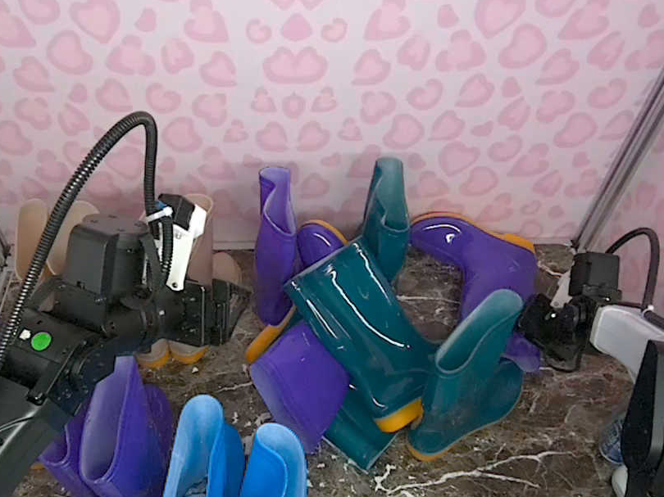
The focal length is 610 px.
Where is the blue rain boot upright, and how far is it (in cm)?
(201, 441), 76.8 cm
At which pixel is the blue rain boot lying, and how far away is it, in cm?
(276, 474), 65.8 cm
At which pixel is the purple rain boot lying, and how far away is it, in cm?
(284, 250), 90.7 cm
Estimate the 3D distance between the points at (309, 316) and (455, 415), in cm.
27.1
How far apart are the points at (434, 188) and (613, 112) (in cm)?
31.8
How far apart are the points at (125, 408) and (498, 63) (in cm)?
78.9
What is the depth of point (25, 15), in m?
0.92
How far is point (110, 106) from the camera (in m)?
1.04
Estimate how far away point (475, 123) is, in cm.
107.0
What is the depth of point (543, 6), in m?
0.92
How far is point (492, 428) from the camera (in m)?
0.97
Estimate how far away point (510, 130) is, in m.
1.08
